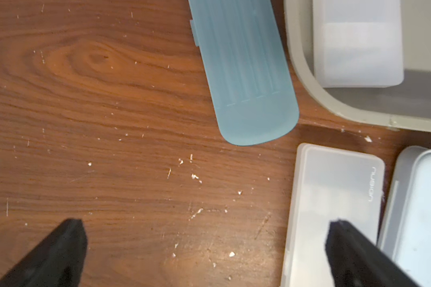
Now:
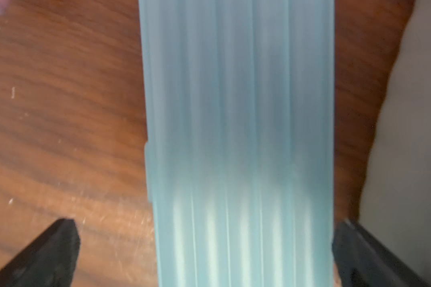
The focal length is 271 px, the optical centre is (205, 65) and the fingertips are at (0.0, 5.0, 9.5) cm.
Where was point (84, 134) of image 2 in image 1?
[163, 26]
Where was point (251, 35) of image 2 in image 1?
out of view
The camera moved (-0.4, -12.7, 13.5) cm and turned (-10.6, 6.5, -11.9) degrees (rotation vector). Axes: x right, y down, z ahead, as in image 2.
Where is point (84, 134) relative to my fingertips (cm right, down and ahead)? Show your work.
In image 1: (163, 26)
Lens distortion: small
Without the rotation = (163, 26) rotated by (10.6, -6.5, 11.9) degrees = (143, -40)
Parallax in y = -40 − 134 = -174 px
Pixels from centre = -40 − 65 = -105 px
Depth = (focal length × move down − pixels from centre × move ahead) ÷ parallax = (271 × (-12.7) − (-105) × 13.5) ÷ (-174) = (-3441.7 − (-1417.5)) ÷ (-174) = -2024.2 ÷ (-174) = 11.6 cm
Right of the camera ≈ -5.2 cm
Down from the camera ≈ 2.8 cm
Offset = (right, down, depth) − fingertips = (-5.2, 2.8, 11.6) − (0.0, 5.0, 9.5) = (-5.2, -2.2, 2.1) cm
If I closed now, would that point be between the fingertips? no
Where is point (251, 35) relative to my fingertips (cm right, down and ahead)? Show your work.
In image 1: out of view, so can't triangulate
Estimated depth ≈ 10.9 cm
Right of the camera = (x − centre x) × depth ÷ focal length = (251 − 205) × 10.9 ÷ 271 = 1.9 cm
Down from the camera = (y − centre y) × depth ÷ focal length = (35 − 65) × 10.9 ÷ 271 = -1.2 cm
Offset = (right, down, depth) − fingertips = (1.9, -1.2, 10.9) − (0.0, 5.0, 9.5) = (1.9, -6.2, 1.4) cm
If I closed now, would that point be between the fingertips? no
